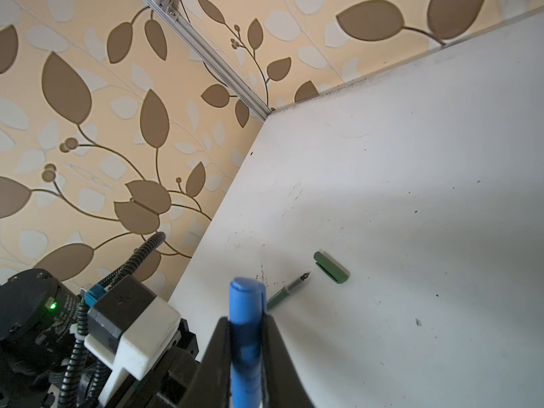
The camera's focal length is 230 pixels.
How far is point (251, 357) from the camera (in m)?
0.09
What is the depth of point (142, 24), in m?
0.64
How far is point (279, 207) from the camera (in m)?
0.48
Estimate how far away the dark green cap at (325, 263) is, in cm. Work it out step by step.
Real size ≈ 5.5 cm
Endpoints: (314, 254), (345, 281)
Apparent size = √((345 - 314)² + (281 - 254)²) = 41 px
Distance from the camera = focal length × real size / apparent size = 230 × 5.5 / 41 = 30.9 cm
